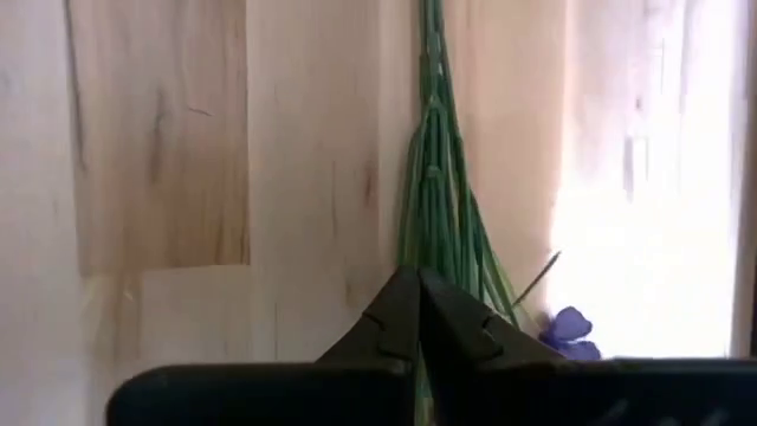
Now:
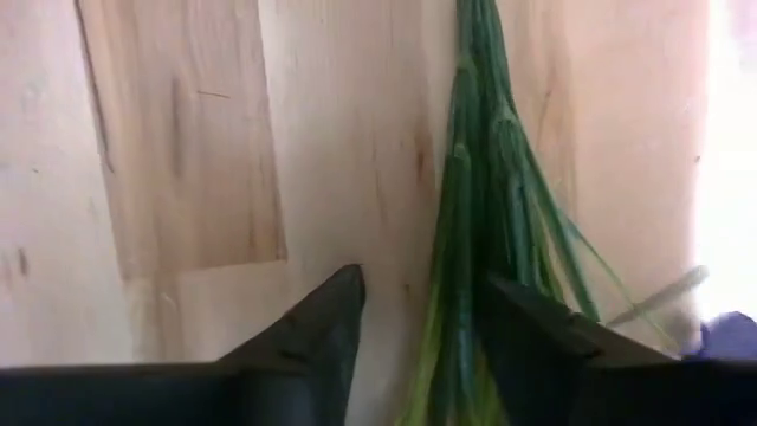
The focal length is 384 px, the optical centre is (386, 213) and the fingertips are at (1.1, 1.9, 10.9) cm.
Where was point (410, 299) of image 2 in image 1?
[350, 297]
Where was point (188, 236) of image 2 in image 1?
[157, 237]
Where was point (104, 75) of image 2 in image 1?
[88, 79]
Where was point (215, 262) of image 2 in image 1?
[182, 263]
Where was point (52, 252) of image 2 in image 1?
[9, 244]
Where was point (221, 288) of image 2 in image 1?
[185, 287]
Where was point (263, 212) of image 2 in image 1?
[232, 220]
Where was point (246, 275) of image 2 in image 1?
[210, 275]
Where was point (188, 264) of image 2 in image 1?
[154, 263]
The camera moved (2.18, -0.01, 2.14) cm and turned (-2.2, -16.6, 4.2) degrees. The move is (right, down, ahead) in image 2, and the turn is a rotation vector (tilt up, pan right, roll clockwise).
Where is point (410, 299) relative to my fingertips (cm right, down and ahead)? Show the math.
Same point in image 1: (350, 297)
Lens distortion: small
With the camera's turn undone = (350, 297) rotated by (2.2, 16.6, -4.2) degrees = (468, 281)
Shift in x = 468 − 410 = 58 px
Pixels from centre = 468 − 386 = 82 px
Depth = (focal length × move right − pixels from centre × move ahead) ÷ shift = (384 × 2.18 − 82 × 2.14) ÷ 58 = (837.12 − 175.48) ÷ 58 = 661.64 ÷ 58 = 11.4 cm
Right of the camera = (x − centre x) × depth ÷ focal length = (410 − 386) × 11.4 ÷ 384 = 0.7 cm
Down from the camera = (y − centre y) × depth ÷ focal length = (299 − 213) × 11.4 ÷ 384 = 2.6 cm
From the fingertips = (right, down, depth) − fingertips = (0.7, 2.6, 11.4) − (1.1, 1.9, 10.9) = (-0.4, 0.7, 0.5) cm
Between the fingers? yes
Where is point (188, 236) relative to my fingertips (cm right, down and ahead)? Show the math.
Same point in image 1: (157, 237)
Lens distortion: small
With the camera's turn undone = (157, 237) rotated by (2.2, 16.6, -4.2) degrees = (291, 231)
Shift in x = 291 − 188 = 103 px
Pixels from centre = 291 − 386 = -95 px
Depth = (focal length × move right − pixels from centre × move ahead) ÷ shift = (384 × 2.18 − (-95) × 2.14) ÷ 103 = (837.12 − (-203.3)) ÷ 103 = 1040.42 ÷ 103 = 10.1 cm
Right of the camera = (x − centre x) × depth ÷ focal length = (188 − 386) × 10.1 ÷ 384 = -5.2 cm
Down from the camera = (y − centre y) × depth ÷ focal length = (236 − 213) × 10.1 ÷ 384 = 0.6 cm
From the fingertips = (right, down, depth) − fingertips = (-5.2, 0.6, 10.1) − (1.1, 1.9, 10.9) = (-6.3, -1.3, -0.8) cm
Between the fingers? no
